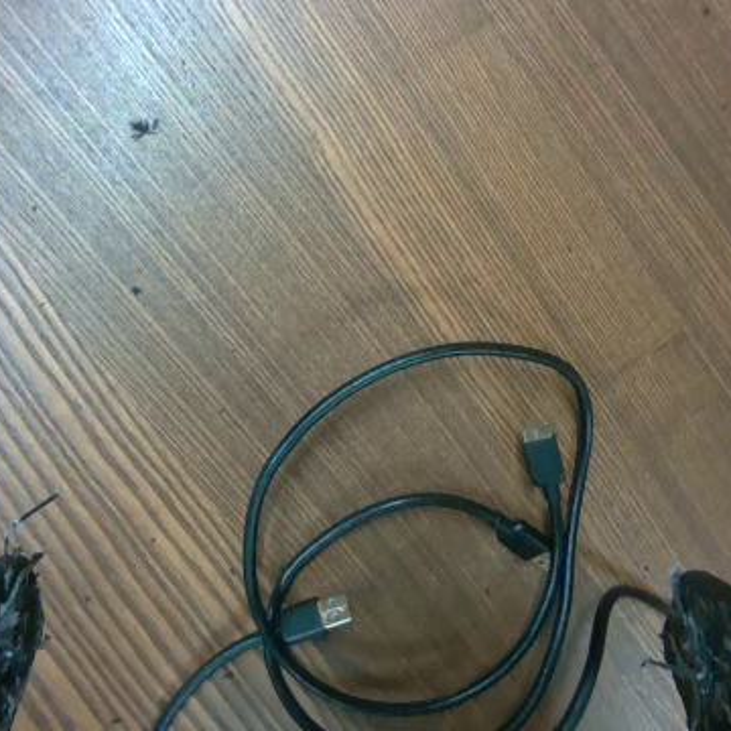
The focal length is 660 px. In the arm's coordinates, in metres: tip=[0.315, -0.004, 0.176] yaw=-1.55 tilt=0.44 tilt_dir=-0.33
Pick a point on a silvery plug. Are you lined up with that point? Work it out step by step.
Silvery plug: pixel (319, 614)
Going straight down, the gripper lands at: (289, 427)
Gap right in the image ≈ 0.014 m
Gap up in the image ≈ -0.082 m
Image right, in the arm's axes = (cos(yaw), sin(yaw)) = (cos(-1.55), sin(-1.55)) = (0.021, -1.000)
Image up, in the arm's axes = (-sin(yaw), cos(yaw)) = (1.000, 0.021)
Move = gap right * image right + gap up * image up = 0.014 * (0.021, -1.000) + (-0.082) * (1.000, 0.021) = (-0.082, -0.016) m
Goal = tip + move = (0.315, -0.004) + (-0.082, -0.016) = (0.233, -0.020) m
Distance to move = sqrt((-0.082)^2 + (-0.016)^2) = 0.084 m
Lined up (within 0.02 m)? 0.084 >= 0.02, so no
